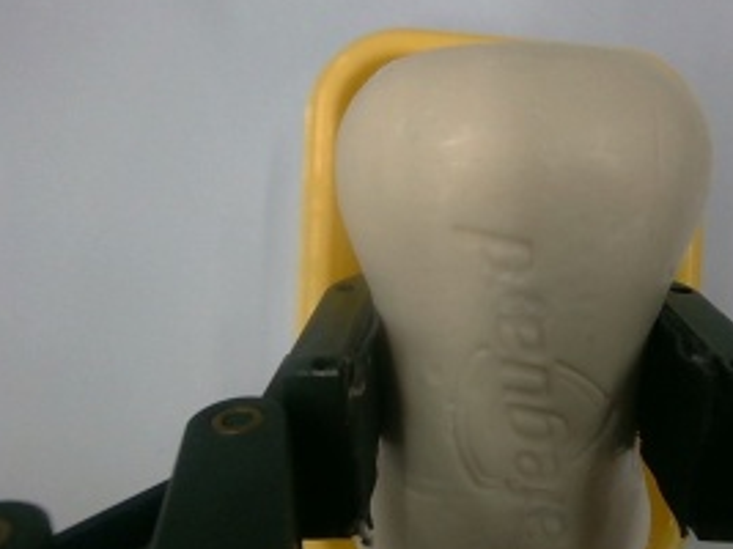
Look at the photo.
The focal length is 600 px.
Camera distance of the soap at (525, 336)? Answer in centimetres.

approximately 6.6 cm

the surface at (237, 34) vs the surface at (454, 133), which is further away

the surface at (237, 34)

What's the depth of the surface at (646, 215) in this frame? Answer in centimetres.

approximately 6.4 cm

Which is closer: the surface at (179, 267), the surface at (470, 86)?

the surface at (470, 86)

Between the soap at (525, 336) and the surface at (37, 413), how far is it? Answer in centimetres.

approximately 15.1 cm

how much further is the surface at (37, 413) than the surface at (432, 111) from the cam
Answer in centimetres.

approximately 10.3 cm

Can you measure the surface at (646, 215) to the surface at (179, 267)? Answer in centimetres.

approximately 13.4 cm

distance from the surface at (237, 34) to the surface at (454, 133)? Answer in centimetres.

approximately 12.7 cm

